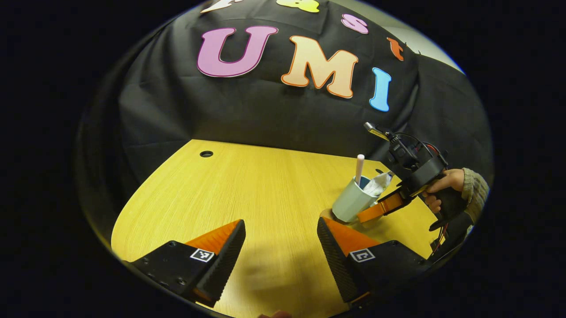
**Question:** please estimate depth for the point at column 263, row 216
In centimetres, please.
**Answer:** 30.4

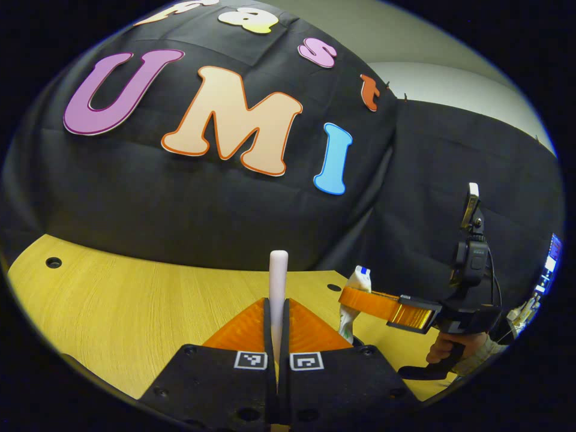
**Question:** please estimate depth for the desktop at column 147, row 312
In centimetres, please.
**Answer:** 23.6

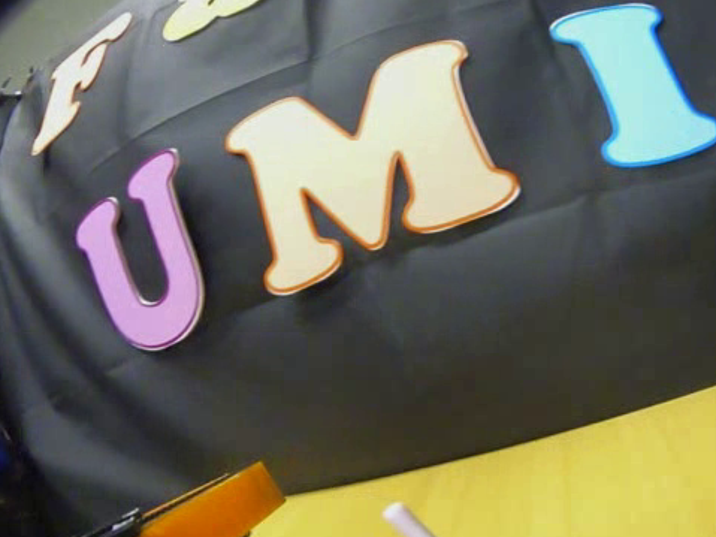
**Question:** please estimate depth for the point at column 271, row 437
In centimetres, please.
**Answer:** 75.0

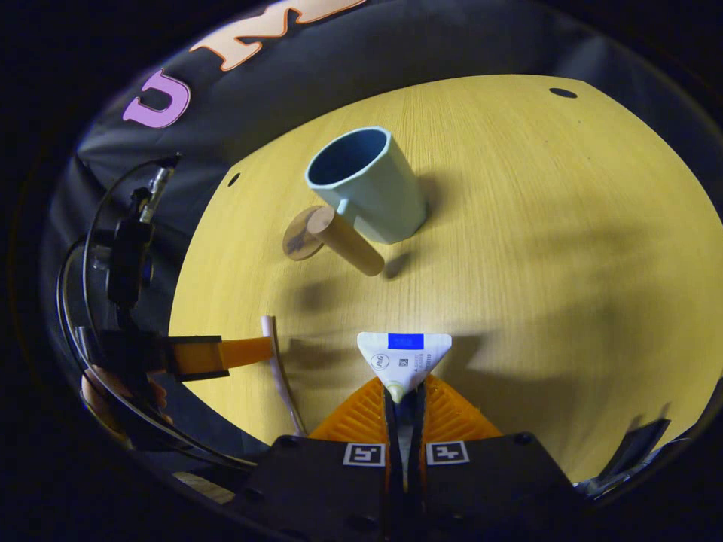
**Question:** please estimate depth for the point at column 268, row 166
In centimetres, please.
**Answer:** 50.4

